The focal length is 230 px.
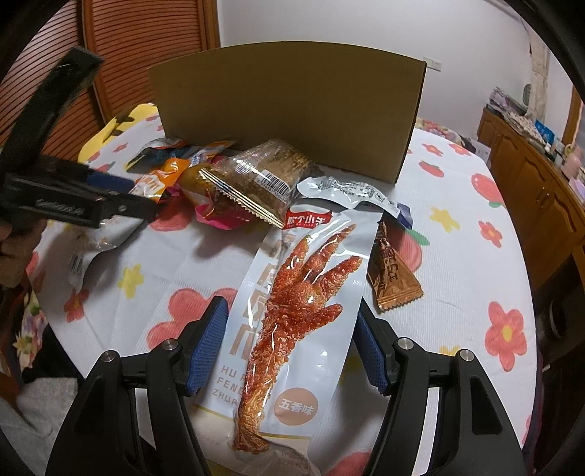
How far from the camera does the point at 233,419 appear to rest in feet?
0.272

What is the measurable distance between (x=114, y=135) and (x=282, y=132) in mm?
726

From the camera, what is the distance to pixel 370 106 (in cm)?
15.0

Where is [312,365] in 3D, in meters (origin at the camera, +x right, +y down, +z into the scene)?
(0.012, 0.054, 0.089)

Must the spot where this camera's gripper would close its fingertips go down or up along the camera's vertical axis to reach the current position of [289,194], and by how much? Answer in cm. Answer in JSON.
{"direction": "up", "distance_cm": 6.9}

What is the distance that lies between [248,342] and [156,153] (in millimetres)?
231

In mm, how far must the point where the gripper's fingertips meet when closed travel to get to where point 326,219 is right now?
58

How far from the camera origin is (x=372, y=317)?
0.095m

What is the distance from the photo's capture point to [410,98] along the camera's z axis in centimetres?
12.9

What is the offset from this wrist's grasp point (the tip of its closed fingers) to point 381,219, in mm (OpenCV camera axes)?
(62, -52, 11)

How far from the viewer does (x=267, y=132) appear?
209 mm

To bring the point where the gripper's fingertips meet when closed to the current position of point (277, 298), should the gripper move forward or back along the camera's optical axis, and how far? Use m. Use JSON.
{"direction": "back", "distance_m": 0.020}

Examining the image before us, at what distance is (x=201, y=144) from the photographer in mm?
256

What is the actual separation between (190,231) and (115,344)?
102 mm

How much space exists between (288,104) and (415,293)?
0.601 feet

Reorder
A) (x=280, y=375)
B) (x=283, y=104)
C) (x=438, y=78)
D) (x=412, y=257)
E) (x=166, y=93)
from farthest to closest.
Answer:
(x=438, y=78) > (x=166, y=93) > (x=283, y=104) > (x=412, y=257) > (x=280, y=375)

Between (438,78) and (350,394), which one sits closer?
(350,394)

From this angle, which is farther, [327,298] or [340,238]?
[340,238]

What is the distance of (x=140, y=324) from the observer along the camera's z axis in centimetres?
11.4

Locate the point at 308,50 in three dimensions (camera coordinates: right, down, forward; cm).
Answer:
(1.7, -15.1, 12.9)

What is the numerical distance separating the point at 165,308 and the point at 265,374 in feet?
0.252

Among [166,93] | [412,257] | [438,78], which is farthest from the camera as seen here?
[438,78]

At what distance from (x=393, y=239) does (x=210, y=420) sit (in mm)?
165

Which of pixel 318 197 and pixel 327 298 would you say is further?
pixel 318 197

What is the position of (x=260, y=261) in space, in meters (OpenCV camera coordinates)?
(-0.016, 0.012, 0.142)

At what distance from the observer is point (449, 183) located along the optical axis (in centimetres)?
20.5

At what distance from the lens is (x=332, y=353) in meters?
0.092
